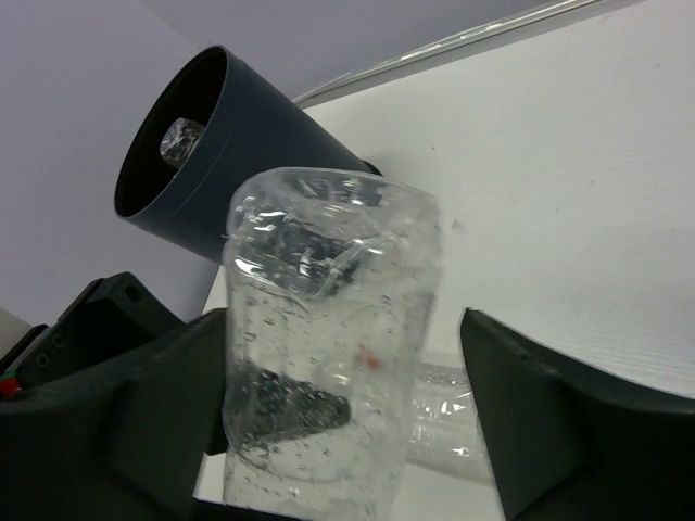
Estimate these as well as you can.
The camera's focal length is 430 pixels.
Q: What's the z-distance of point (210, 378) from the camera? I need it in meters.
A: approximately 0.129 meters
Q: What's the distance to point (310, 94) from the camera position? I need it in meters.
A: approximately 0.853 meters
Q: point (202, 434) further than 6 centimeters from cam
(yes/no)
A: yes
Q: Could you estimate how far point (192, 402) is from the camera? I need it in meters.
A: approximately 0.115 meters
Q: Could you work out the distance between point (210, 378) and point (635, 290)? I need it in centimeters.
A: approximately 35.5 centimeters
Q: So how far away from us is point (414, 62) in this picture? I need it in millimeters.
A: approximately 664 millimeters
